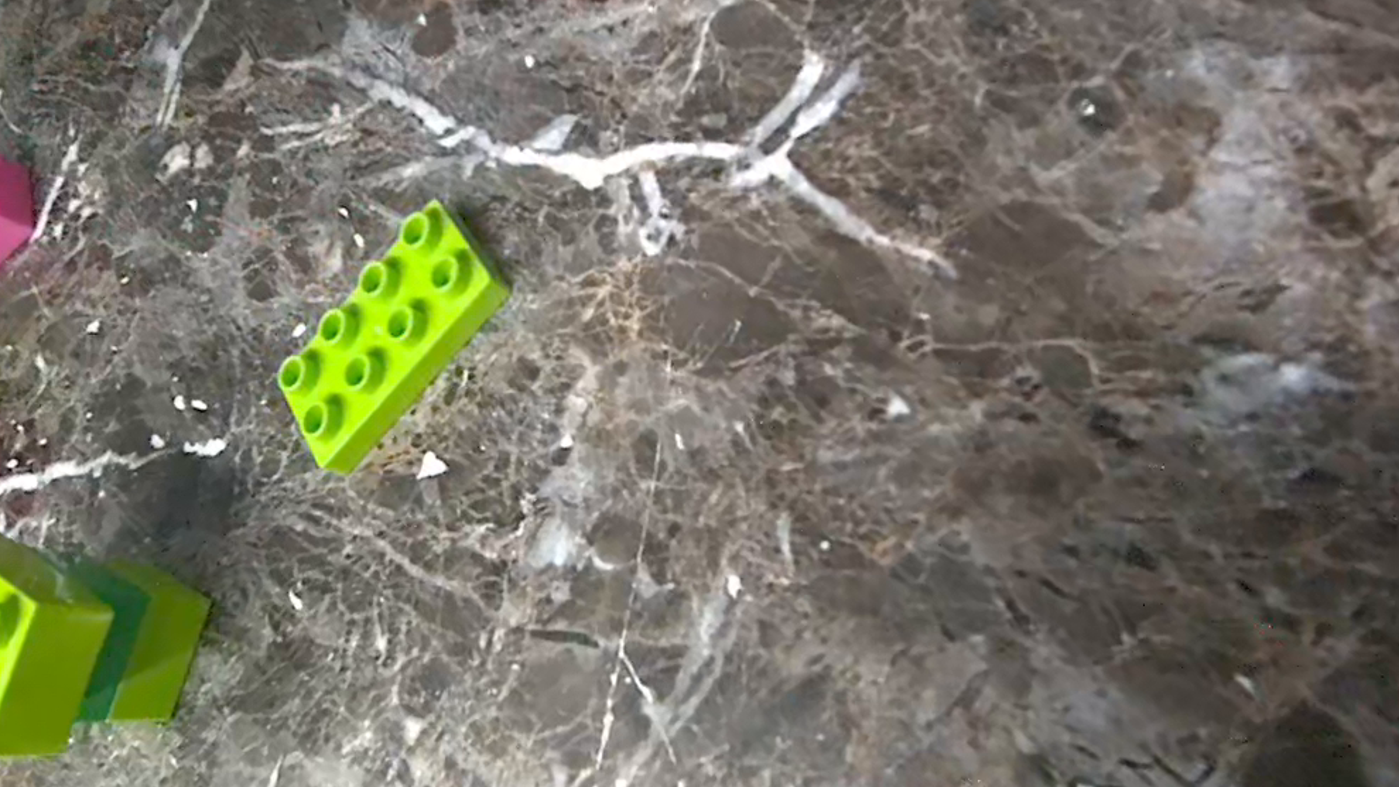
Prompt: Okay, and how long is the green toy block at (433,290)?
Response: 6.3 cm.

